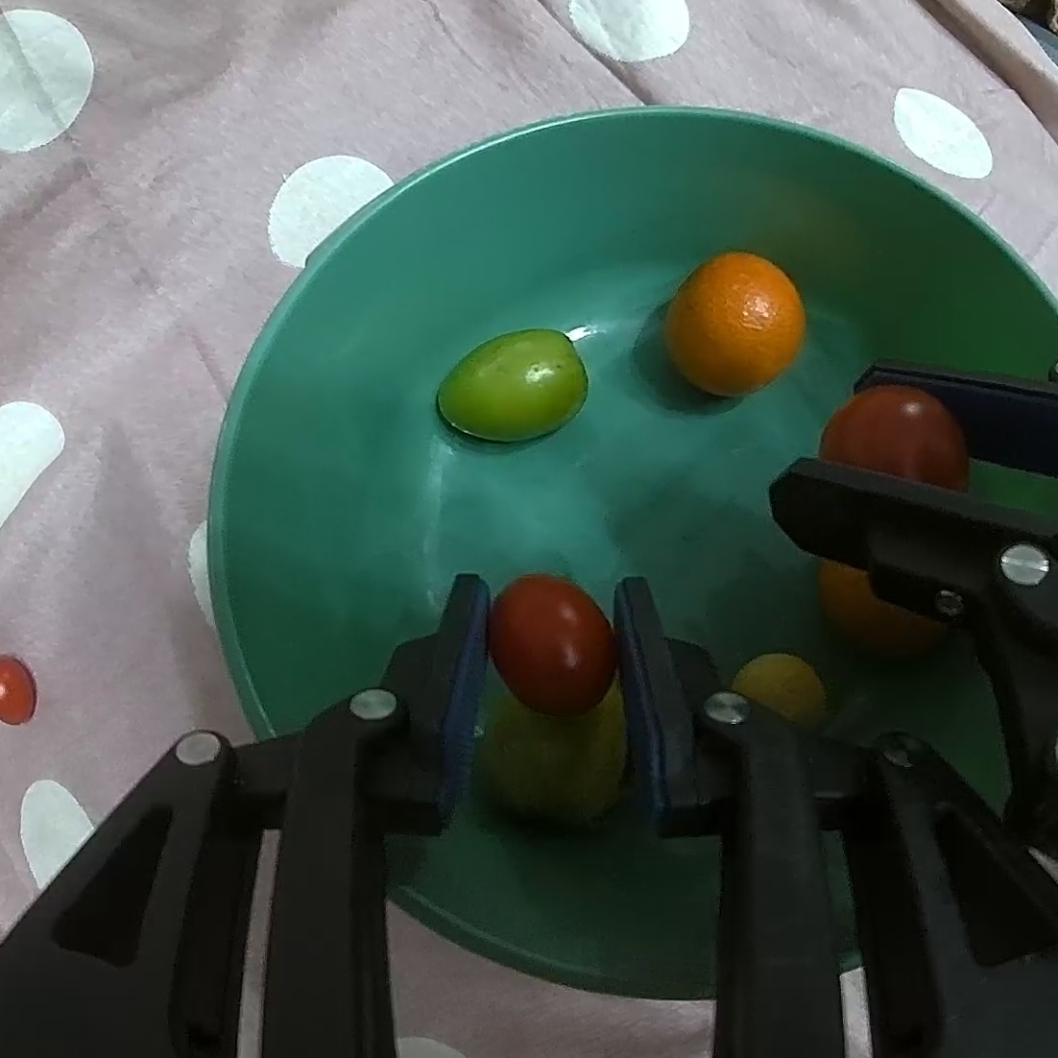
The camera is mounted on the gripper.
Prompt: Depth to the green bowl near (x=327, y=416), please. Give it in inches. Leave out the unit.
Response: 5.5

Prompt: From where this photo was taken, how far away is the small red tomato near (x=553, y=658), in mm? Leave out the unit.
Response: 100

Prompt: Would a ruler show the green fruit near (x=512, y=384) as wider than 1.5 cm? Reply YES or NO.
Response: YES

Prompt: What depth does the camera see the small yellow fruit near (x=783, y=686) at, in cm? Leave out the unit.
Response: 12.8

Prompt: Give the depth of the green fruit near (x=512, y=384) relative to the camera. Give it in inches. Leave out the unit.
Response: 6.7

